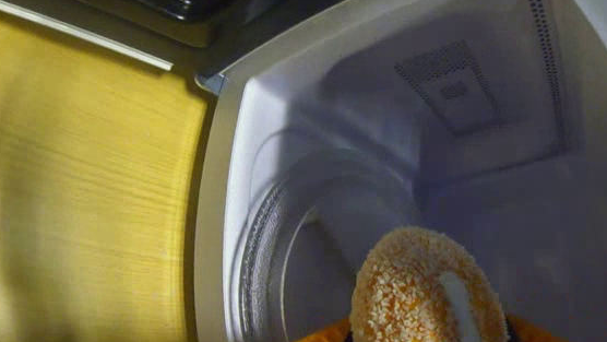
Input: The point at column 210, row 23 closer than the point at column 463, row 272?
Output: no
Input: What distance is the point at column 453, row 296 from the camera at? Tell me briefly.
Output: Somewhere near 10.1 cm.
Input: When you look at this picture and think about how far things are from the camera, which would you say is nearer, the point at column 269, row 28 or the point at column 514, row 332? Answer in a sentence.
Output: The point at column 514, row 332 is nearer.
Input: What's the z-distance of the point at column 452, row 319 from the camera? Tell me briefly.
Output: Looks like 9.7 cm.
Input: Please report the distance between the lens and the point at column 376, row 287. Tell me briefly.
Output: Depth: 11.4 cm.
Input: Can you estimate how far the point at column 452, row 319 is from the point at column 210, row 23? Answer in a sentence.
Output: I'd say 27.1 cm.
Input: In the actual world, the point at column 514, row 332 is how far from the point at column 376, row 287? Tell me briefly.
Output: Best guess: 5.7 cm.
